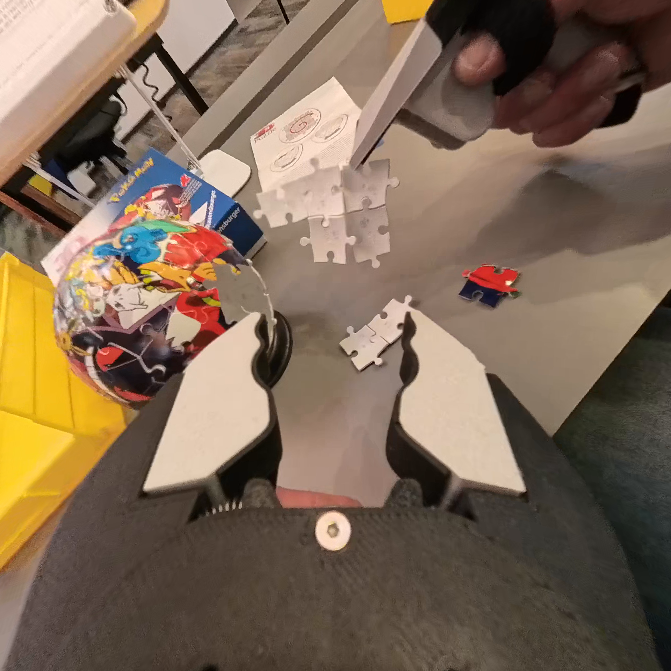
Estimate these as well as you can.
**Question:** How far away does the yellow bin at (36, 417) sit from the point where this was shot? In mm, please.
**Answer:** 209 mm.

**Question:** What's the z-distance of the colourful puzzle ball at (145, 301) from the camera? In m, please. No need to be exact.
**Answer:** Roughly 0.13 m from the viewpoint.

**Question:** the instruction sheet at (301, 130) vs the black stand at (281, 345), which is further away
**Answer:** I'd go with the instruction sheet.

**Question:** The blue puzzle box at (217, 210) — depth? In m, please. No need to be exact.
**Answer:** Close to 0.26 m.

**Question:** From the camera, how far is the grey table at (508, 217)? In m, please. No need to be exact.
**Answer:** It's 0.20 m away.

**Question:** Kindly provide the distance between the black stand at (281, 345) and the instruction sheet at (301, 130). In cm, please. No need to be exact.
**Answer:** Roughly 32 cm.

